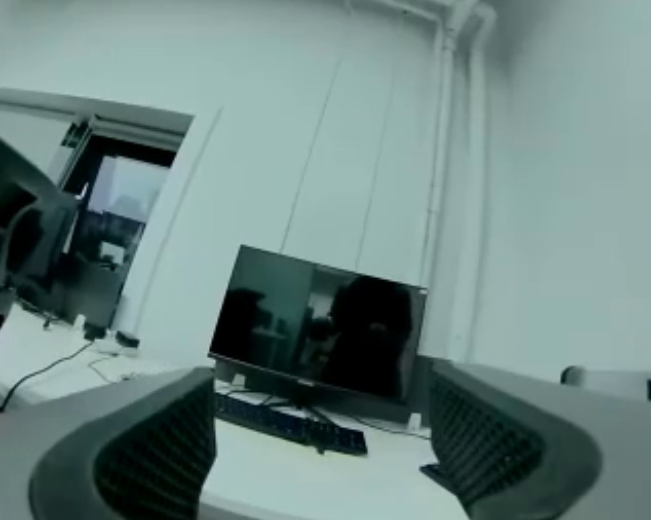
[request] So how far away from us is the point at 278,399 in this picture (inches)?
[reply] 37.5 inches.
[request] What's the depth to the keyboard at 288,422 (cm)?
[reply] 75.7 centimeters.
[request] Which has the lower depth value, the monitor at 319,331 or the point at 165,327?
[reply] The monitor at 319,331.
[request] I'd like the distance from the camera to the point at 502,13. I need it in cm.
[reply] 160.0 centimeters.
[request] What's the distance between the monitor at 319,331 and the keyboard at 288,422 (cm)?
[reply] 27.4 centimeters.
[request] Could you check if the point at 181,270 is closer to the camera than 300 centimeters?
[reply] Yes.
